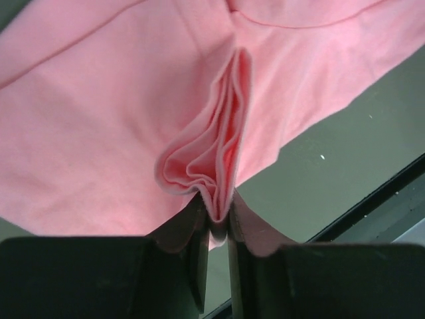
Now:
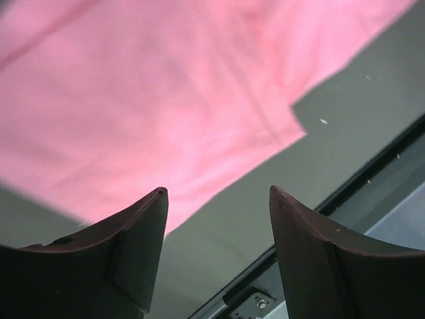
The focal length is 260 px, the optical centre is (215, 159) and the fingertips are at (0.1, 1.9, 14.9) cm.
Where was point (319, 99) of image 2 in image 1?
[321, 136]
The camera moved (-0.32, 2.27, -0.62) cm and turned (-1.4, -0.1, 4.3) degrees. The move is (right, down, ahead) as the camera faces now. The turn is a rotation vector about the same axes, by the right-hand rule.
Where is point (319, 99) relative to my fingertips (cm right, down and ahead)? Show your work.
Match in image 1: (321, 136)
Lens distortion: small
With the camera's turn undone = (321, 136) rotated by (1.4, 0.1, -4.3) degrees = (320, 122)
Parallax in y = 122 - 99 = 23 px
Pixels from centre = 122 - 159 = -37 px
Depth = (focal length * move down - pixels from centre * move ahead) / parallax = (260 * 2.27 - (-37) * (-0.62)) / 23 = (590.2 - 22.94) / 23 = 567.26 / 23 = 24.7 cm
Right of the camera = (x - centre x) * depth / focal length = (319 - 215) * 24.7 / 260 = 9.9 cm
Down from the camera = (y - centre y) * depth / focal length = (99 - 159) * 24.7 / 260 = -5.7 cm
Offset = (right, down, depth) - fingertips = (9.9, -5.7, 24.7) - (0.1, 1.9, 14.9) = (9.8, -7.6, 9.8) cm
Would the fingertips close on that exact spot? no
